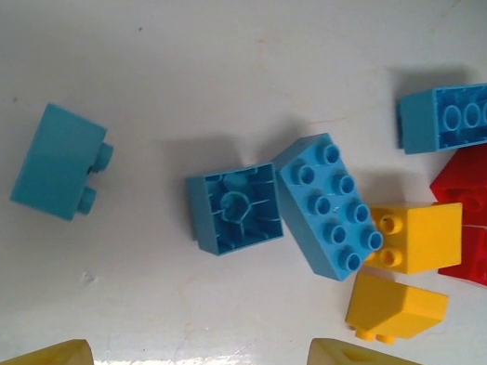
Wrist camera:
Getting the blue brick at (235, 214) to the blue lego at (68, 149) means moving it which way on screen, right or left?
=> left
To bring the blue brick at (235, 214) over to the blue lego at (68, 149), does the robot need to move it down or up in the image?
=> up
